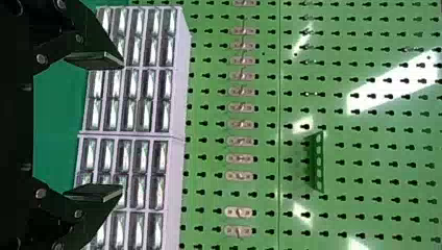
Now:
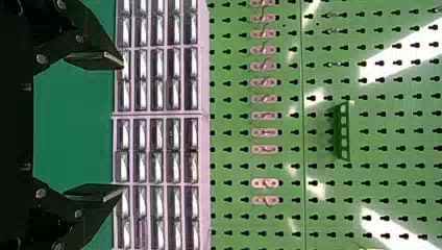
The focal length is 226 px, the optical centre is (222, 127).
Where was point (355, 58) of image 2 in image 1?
[332, 89]
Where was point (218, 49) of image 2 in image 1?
[198, 72]
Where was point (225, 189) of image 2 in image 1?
[197, 216]
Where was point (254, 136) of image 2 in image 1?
[229, 162]
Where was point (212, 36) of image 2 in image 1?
[192, 60]
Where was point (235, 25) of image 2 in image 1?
[215, 50]
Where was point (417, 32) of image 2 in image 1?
[389, 69]
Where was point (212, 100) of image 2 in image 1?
[188, 123]
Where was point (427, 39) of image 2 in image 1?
[398, 75]
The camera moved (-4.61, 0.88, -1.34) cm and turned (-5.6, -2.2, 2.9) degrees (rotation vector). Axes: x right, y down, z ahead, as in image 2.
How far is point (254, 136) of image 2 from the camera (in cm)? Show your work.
Match in image 1: (229, 162)
Lens distortion: small
Corrected for the turn = (229, 162) rotated by (5.6, 2.2, -2.9) degrees = (239, 139)
Shift in x = 239 - 254 = -15 px
Pixels from centre = 239 - 222 = 17 px
Depth = (focal length · move right - pixels from centre · move ahead) / shift = (226 · (-4.61) - 17 · (-1.34)) / (-15) = (-1041.86 - (-22.78)) / (-15) = -1019.08 / (-15) = 67.9 cm
